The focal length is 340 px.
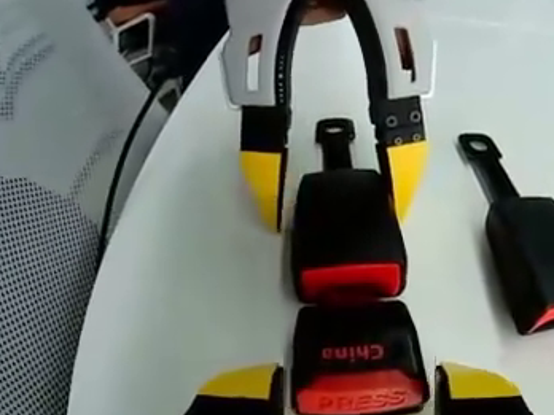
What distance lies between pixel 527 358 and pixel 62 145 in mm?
324

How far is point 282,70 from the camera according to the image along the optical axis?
0.149 meters

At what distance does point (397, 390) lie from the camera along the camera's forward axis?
3.92 inches

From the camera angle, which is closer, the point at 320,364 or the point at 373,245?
the point at 320,364

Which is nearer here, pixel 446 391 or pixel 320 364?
pixel 446 391

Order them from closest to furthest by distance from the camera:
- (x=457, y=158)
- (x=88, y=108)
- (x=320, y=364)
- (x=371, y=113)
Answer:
(x=320, y=364)
(x=371, y=113)
(x=457, y=158)
(x=88, y=108)

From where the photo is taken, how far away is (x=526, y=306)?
0.113 metres

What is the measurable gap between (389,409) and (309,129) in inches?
8.24

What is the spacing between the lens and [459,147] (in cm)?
21.9

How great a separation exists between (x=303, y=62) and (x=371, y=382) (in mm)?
344

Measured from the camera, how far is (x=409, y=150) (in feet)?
0.510

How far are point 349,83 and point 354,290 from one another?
0.765ft

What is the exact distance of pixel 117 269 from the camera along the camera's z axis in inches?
7.64

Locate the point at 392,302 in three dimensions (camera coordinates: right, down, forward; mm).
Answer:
(46, 38, 126)

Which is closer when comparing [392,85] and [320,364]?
[320,364]

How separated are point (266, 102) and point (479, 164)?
14.7 centimetres

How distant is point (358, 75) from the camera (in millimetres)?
320

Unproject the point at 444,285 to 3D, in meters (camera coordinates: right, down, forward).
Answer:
(0.081, 0.038, 0.148)

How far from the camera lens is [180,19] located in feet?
3.176

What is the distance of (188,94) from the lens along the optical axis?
1.146 ft

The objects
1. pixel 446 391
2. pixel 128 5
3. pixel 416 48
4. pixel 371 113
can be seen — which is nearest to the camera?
pixel 446 391

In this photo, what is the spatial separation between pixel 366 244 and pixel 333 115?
6.30 inches

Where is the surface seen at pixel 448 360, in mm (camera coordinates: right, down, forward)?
(72, 67, 122)
